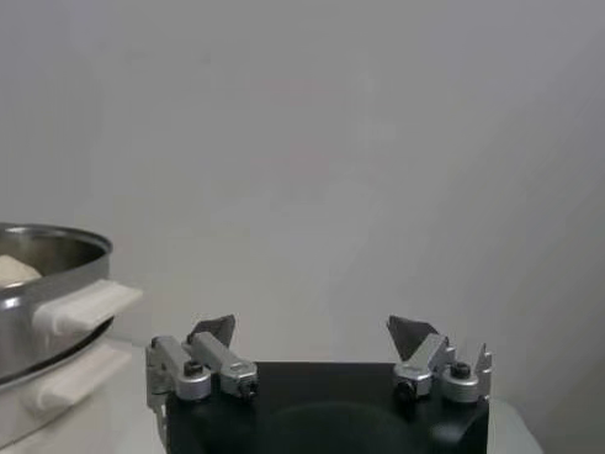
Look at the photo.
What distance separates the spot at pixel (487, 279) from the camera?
About 567 mm.
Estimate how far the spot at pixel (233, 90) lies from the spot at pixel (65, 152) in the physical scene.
I'd say 304 mm.
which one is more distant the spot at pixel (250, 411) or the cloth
I can't spot any cloth.
